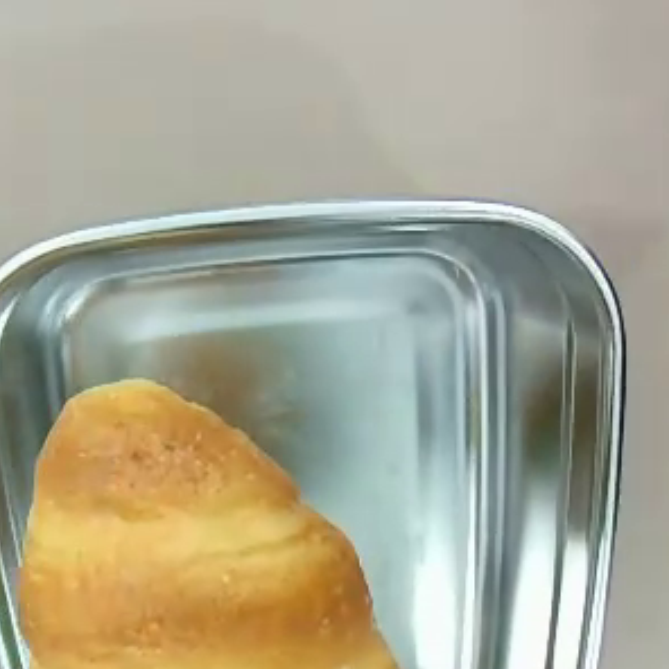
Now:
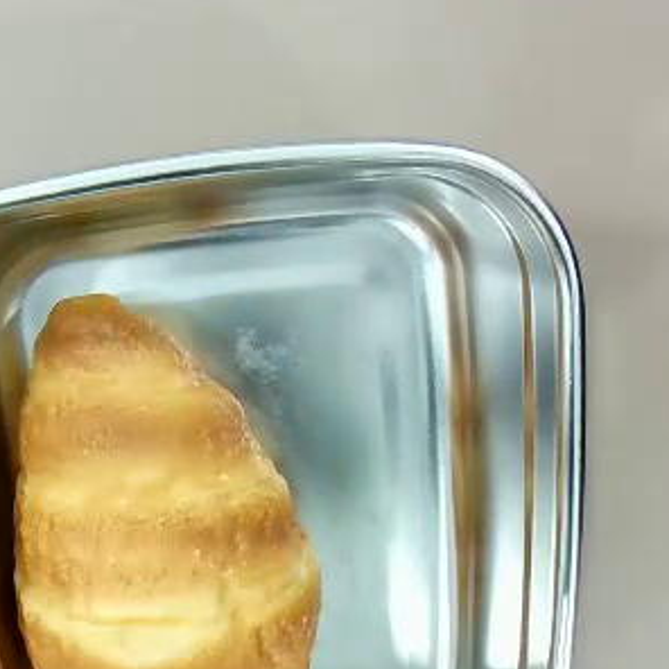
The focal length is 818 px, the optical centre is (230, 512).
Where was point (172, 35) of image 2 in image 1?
[228, 64]
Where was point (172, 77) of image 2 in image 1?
[227, 107]
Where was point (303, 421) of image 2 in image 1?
[342, 445]
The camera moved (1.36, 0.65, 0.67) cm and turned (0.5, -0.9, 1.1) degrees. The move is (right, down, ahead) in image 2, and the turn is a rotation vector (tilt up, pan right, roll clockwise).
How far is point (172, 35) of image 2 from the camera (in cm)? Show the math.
Match in image 1: (228, 64)
Lens distortion: too large to triangulate
Depth: about 16.4 cm
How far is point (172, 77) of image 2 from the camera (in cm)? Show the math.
Match in image 1: (227, 107)
Lens distortion: too large to triangulate
Depth: about 16.8 cm
